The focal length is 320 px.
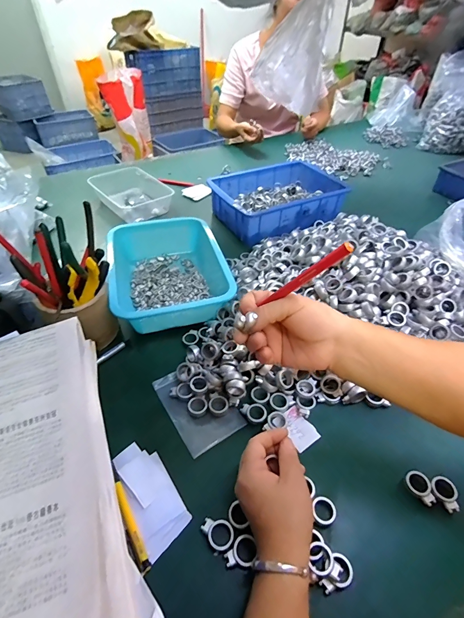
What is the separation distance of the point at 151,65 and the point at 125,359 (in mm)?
2611

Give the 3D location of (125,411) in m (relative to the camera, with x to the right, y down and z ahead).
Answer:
(-0.141, 0.135, 0.421)

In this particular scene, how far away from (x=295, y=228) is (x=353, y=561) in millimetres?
609

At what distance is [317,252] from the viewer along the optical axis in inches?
20.49

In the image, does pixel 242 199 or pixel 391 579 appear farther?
pixel 242 199

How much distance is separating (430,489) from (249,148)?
3.669 feet

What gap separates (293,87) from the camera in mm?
349

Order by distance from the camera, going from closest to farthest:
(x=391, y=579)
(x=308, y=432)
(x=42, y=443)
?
(x=42, y=443) < (x=391, y=579) < (x=308, y=432)

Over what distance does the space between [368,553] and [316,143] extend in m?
1.178

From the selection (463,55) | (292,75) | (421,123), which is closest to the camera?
(292,75)

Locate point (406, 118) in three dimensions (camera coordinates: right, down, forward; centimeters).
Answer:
(69.9, -76.6, 127.9)

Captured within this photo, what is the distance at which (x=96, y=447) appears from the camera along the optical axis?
275mm

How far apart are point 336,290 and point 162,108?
8.473 feet

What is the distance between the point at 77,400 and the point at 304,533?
232 mm

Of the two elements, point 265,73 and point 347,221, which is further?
point 347,221

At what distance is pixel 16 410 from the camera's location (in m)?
0.289

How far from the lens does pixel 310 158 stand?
104.2 cm

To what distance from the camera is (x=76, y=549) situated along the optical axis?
23.0 cm

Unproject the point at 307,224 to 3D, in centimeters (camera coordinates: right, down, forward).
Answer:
(17.8, -20.1, 75.2)

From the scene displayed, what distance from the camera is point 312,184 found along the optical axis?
0.862 m

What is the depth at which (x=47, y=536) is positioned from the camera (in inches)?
9.29

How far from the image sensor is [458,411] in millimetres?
281

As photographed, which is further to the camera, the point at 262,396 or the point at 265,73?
the point at 262,396
